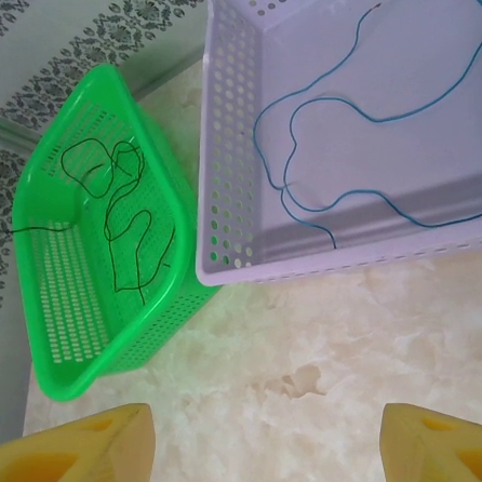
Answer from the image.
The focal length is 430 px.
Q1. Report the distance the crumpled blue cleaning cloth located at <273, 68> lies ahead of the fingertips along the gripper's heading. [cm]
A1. I'd need a view that shows the crumpled blue cleaning cloth, and this one doesn't.

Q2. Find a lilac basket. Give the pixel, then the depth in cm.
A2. <233, 142>, 43 cm

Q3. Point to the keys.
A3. I can't spot any keys.

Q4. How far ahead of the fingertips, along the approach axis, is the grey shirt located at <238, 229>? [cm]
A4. I can't spot any grey shirt.

